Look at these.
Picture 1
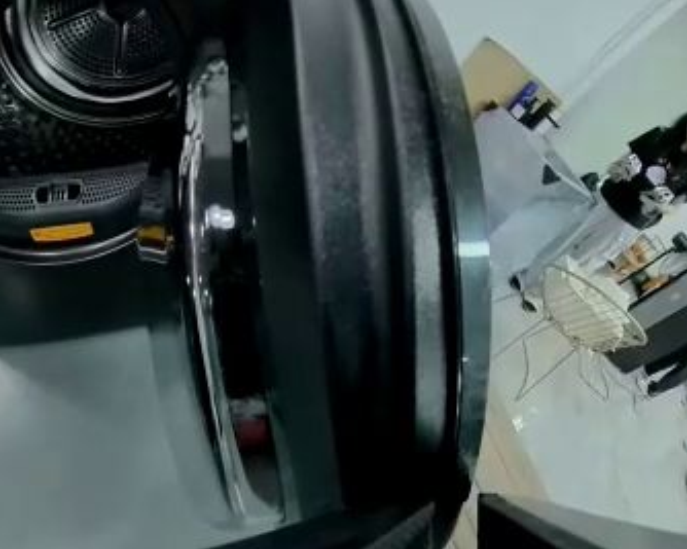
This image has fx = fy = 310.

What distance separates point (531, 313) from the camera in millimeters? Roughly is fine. ~1769mm
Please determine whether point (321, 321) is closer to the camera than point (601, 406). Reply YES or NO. YES
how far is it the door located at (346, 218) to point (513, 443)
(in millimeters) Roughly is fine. ~1336mm
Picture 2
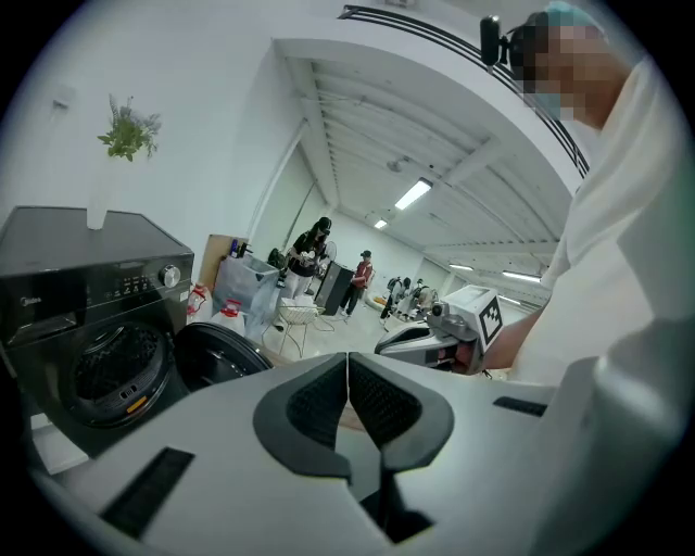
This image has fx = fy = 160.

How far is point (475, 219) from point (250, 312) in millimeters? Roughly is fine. ~3727mm
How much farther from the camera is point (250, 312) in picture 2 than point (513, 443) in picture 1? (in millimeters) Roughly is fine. 519mm
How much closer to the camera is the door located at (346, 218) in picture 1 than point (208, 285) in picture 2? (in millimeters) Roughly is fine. 1307mm
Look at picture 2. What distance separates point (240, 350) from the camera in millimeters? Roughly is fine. ~413mm
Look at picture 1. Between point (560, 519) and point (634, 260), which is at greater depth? point (634, 260)
